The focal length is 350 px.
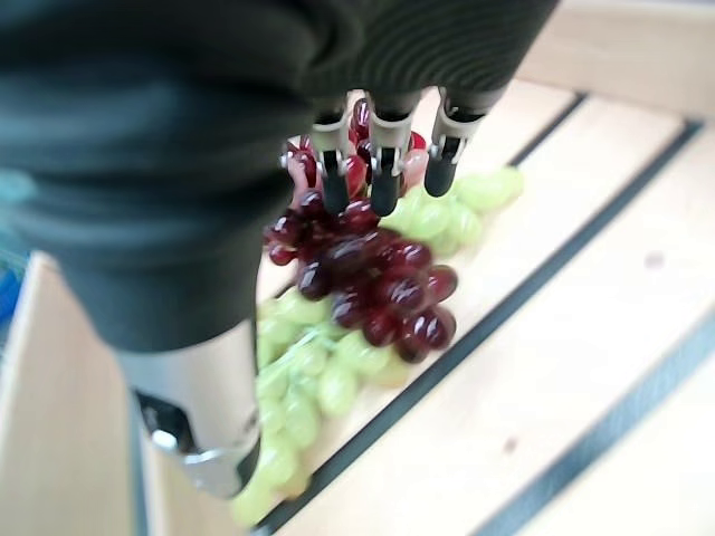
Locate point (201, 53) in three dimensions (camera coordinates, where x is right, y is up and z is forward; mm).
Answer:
(-16, 26, 40)

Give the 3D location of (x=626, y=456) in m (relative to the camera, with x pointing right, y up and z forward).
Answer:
(0.124, -0.074, 0.152)

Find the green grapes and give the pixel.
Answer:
(301, 385)

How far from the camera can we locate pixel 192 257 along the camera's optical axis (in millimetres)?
54

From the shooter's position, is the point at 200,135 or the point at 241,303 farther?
the point at 241,303

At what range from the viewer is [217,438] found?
0.08 meters

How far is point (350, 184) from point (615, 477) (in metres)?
0.18

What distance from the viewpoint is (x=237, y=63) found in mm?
43

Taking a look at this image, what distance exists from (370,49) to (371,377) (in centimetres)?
16.6

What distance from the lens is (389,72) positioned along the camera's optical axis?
6.9cm

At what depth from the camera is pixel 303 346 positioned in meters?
0.20

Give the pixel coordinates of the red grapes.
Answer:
(374,281)

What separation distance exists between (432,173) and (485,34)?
0.10 metres

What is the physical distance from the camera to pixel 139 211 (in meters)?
0.05

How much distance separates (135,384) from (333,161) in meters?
0.13

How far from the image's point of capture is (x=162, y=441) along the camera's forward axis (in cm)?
7.5

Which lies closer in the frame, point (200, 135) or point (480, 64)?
point (200, 135)

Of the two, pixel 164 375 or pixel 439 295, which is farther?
pixel 439 295

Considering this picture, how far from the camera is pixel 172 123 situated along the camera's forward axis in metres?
0.04
